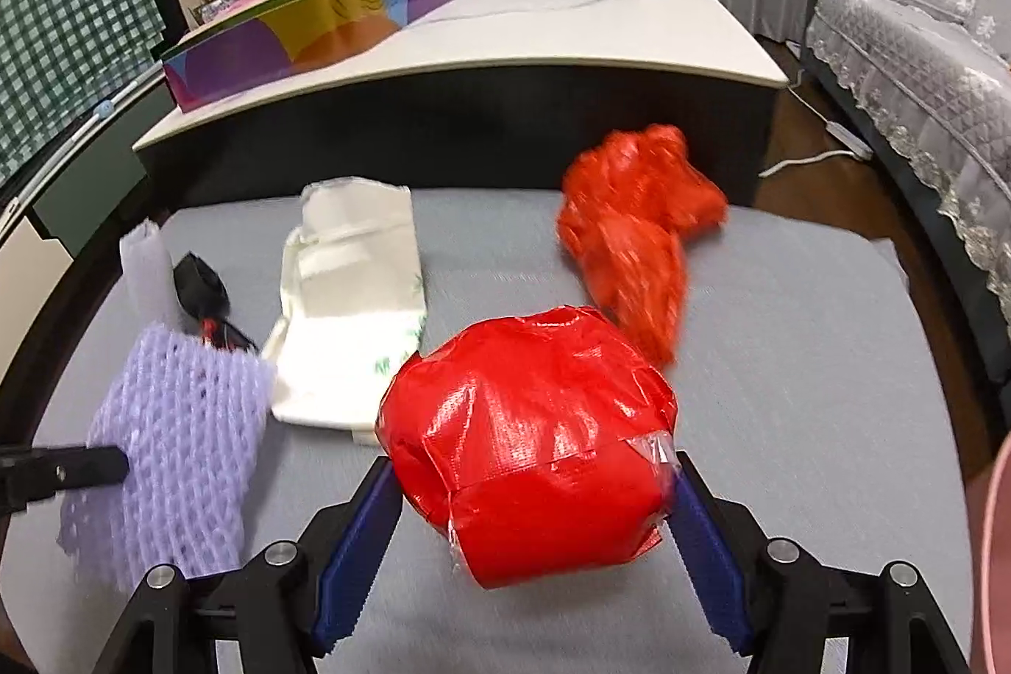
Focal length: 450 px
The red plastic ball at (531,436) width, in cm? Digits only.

6.8

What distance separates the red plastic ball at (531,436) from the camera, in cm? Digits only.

9.8

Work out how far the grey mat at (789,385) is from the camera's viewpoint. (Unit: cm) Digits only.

19.7

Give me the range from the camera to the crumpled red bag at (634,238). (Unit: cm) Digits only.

18.4

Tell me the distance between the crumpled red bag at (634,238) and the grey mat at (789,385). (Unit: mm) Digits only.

107

